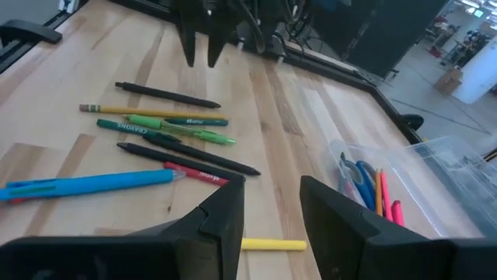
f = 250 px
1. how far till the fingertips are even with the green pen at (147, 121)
around 19.2 centimeters
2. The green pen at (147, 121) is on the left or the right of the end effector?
left
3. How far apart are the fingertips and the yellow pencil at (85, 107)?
around 26.9 centimeters
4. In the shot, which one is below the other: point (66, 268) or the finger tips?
point (66, 268)
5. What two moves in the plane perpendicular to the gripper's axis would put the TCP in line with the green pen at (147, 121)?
left by 13.3 centimeters; down by 2.9 centimeters
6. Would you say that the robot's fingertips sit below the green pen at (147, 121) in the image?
yes
